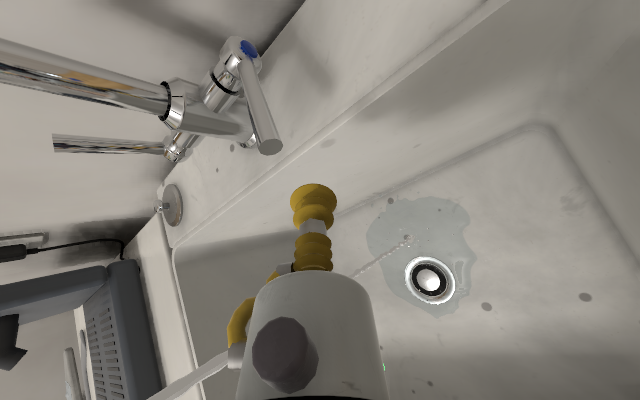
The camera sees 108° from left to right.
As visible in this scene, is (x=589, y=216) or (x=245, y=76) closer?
(x=245, y=76)

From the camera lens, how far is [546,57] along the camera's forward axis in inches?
7.40

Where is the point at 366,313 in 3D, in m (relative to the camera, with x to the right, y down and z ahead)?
(0.013, 0.033, 0.068)

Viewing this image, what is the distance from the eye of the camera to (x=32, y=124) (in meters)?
0.24

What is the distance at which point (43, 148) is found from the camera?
26.8cm

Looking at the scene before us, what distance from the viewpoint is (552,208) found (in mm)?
339

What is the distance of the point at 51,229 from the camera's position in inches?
17.76

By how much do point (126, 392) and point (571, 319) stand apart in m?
0.74

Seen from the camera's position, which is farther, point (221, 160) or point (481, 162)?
point (481, 162)

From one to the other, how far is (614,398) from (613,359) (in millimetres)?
53

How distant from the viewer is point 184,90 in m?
0.18

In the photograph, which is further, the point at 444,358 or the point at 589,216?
the point at 444,358

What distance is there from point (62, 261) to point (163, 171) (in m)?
0.54

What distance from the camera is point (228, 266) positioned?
44.7cm

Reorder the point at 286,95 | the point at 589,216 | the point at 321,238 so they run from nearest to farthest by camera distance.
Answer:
the point at 321,238 < the point at 286,95 < the point at 589,216

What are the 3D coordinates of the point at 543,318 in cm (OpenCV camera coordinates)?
(33.4, 17.7, 35.1)

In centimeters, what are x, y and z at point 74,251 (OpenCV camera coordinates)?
(-62.9, 13.2, 60.2)

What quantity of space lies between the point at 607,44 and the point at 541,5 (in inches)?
3.65

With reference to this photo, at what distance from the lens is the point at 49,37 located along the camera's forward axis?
0.18 meters

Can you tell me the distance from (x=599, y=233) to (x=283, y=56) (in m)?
0.45

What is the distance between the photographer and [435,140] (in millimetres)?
291

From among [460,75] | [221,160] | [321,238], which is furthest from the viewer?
[221,160]

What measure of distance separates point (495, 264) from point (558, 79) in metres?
0.28
